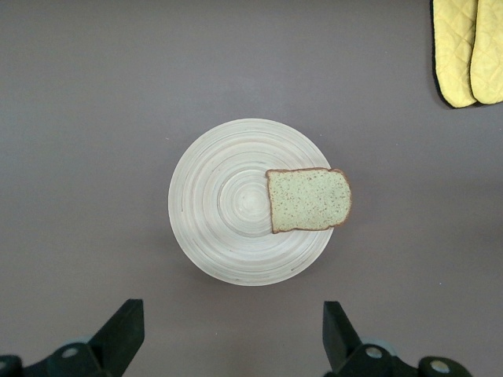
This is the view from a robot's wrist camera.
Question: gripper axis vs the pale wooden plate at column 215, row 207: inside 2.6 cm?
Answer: Nope.

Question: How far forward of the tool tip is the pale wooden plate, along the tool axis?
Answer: 39.7 cm.

